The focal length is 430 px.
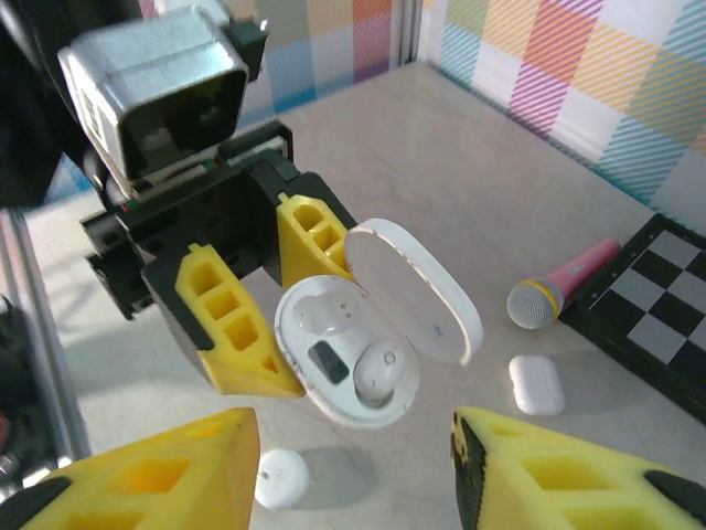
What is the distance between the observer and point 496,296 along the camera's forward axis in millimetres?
495

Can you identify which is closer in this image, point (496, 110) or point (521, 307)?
point (521, 307)

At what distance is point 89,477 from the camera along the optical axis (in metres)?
0.063

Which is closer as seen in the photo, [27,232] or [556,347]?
[556,347]

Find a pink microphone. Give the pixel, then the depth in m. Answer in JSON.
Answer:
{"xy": [562, 282], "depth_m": 0.460}

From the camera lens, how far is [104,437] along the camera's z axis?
0.412 metres

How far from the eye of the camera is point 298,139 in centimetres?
68.4

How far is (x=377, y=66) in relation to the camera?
0.859m

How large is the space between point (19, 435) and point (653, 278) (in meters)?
0.655

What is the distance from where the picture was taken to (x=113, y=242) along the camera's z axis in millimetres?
166

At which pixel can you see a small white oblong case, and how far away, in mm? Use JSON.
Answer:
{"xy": [537, 383], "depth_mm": 410}

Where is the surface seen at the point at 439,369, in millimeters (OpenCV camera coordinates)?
(94, 105, 444)

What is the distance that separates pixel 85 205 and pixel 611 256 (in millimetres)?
689

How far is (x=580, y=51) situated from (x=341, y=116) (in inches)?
14.02

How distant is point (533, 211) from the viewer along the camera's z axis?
1.885ft

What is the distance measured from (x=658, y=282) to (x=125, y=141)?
513 mm

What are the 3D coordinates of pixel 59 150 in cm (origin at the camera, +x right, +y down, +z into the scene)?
(-14.3, -5.7, 21.2)

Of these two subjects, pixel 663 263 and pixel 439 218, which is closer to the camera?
pixel 663 263

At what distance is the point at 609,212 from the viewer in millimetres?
570
